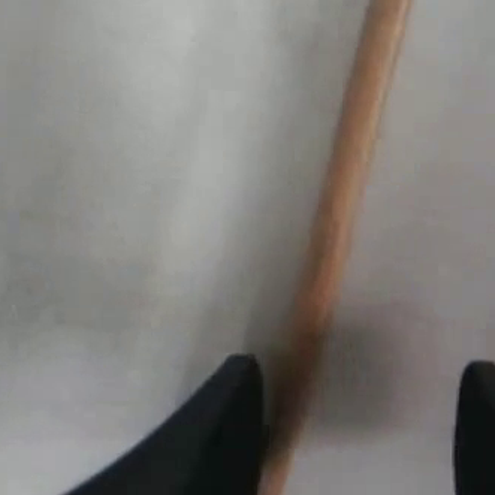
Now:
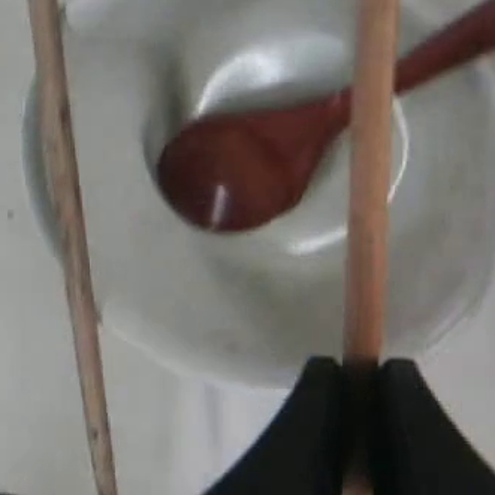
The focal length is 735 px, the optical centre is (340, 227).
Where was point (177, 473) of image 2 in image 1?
out of view
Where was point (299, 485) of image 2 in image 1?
on the gripper
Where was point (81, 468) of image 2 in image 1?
out of view
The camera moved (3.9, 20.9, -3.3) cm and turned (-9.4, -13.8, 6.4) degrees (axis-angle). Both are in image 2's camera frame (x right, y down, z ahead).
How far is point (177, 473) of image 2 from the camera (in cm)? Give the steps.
Match in image 1: out of view, so can't triangulate
Depth by eye ≈ 29.6 cm
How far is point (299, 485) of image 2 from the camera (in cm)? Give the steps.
Match in image 1: it moves with the camera, so can't triangulate
Depth by eye ≈ 7.8 cm
